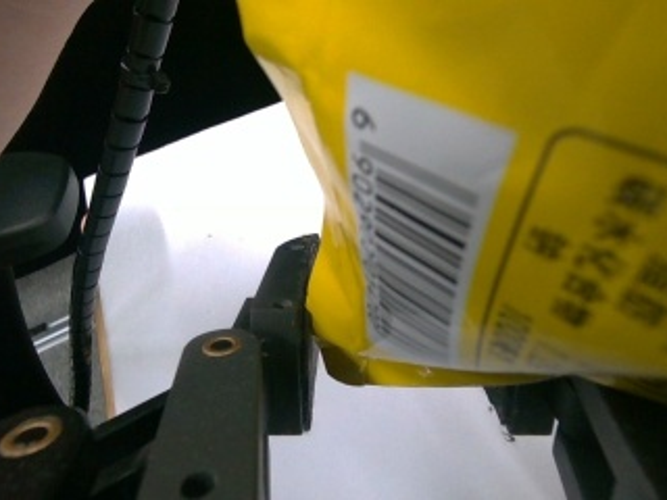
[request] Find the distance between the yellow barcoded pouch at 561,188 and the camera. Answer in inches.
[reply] 1.6 inches
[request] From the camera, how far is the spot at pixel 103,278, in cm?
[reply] 28.2 centimetres
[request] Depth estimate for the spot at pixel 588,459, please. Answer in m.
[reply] 0.069 metres
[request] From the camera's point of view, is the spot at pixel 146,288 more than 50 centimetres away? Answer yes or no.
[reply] no
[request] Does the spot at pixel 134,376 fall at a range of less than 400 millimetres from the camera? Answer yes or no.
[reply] yes
